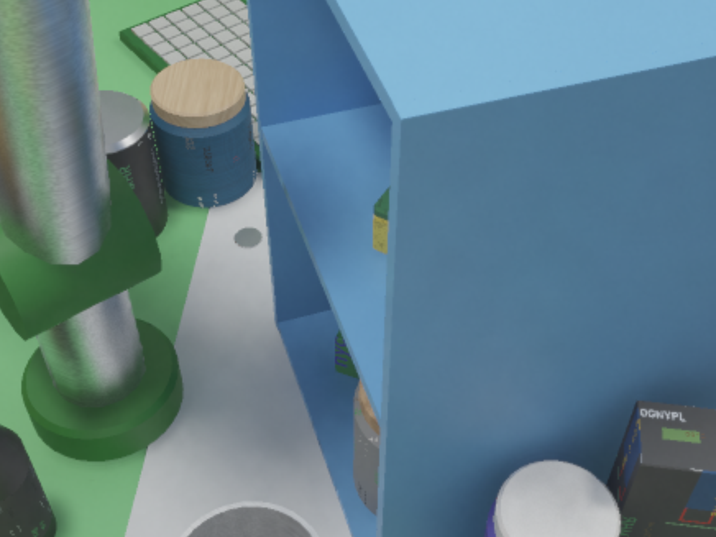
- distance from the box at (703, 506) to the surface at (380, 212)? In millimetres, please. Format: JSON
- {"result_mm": 221}
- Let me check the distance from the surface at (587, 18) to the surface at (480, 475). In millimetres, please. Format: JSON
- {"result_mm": 255}
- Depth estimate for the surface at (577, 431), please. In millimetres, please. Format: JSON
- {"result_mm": 531}
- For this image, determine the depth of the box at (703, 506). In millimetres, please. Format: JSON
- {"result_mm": 504}
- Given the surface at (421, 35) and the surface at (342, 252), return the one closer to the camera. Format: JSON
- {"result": "surface at (421, 35)"}
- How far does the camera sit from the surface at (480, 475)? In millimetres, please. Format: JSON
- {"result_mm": 531}
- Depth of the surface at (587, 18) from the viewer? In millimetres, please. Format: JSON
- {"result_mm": 376}
